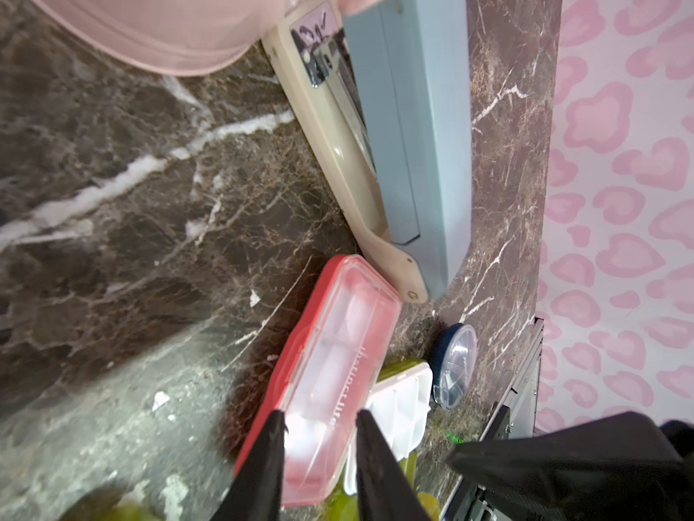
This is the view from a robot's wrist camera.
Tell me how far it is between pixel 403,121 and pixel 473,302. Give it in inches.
10.7 in
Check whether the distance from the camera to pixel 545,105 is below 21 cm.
no
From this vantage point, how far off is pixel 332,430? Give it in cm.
15.7 cm
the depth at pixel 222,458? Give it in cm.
12.8 cm
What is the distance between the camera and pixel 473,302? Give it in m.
0.335 m
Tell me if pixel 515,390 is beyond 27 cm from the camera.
yes
